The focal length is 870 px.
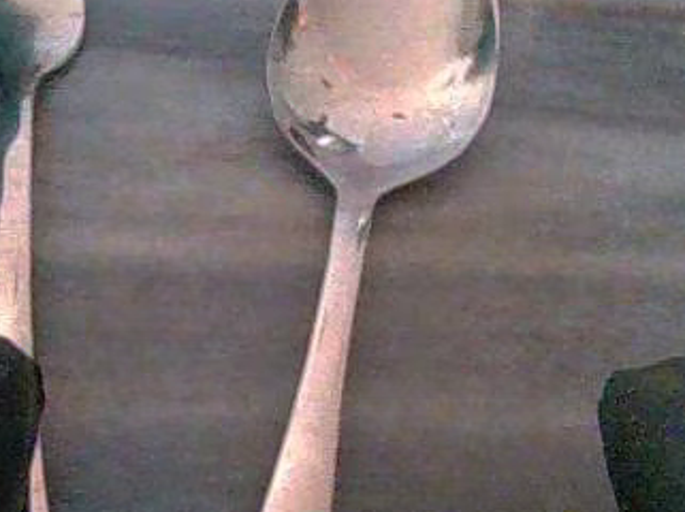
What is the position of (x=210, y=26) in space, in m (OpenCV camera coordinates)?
(-0.025, -0.042, 0.158)

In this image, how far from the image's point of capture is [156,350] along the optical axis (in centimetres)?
11.4

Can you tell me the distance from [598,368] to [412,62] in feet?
0.179

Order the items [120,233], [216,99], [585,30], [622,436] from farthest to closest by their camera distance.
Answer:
[585,30] → [216,99] → [120,233] → [622,436]

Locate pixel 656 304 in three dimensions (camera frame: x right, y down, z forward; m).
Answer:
(0.046, 0.008, 0.136)

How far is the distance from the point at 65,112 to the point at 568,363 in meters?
0.087

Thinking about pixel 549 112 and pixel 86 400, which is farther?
pixel 549 112

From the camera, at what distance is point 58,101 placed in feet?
0.457

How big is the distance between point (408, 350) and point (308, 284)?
1.7cm

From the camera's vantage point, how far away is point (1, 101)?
0.447ft

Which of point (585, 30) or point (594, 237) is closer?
point (594, 237)

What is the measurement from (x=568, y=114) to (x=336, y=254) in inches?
2.28

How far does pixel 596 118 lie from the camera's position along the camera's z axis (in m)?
0.161

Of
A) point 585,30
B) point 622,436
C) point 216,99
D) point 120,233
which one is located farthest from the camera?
point 585,30

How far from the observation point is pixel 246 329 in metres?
0.119

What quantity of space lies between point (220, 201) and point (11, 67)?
4.5 cm

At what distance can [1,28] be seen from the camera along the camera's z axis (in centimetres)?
14.7

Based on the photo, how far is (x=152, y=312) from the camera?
118mm

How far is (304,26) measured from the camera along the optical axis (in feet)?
0.482

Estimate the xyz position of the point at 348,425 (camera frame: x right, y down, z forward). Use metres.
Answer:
(0.001, 0.022, 0.112)

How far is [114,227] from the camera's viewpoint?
126mm

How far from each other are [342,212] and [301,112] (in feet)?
0.066

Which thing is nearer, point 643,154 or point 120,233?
point 120,233
